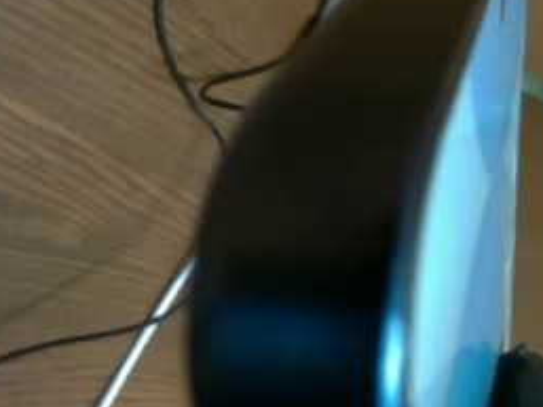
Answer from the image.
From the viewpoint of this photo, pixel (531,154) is 95 centimeters away.
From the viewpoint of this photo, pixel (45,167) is 48 centimeters away.
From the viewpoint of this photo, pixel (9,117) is 44 centimeters away.
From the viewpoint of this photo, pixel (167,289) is 65 centimeters away.
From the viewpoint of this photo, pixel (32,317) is 54 centimeters away.
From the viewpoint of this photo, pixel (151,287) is 63 centimeters away.
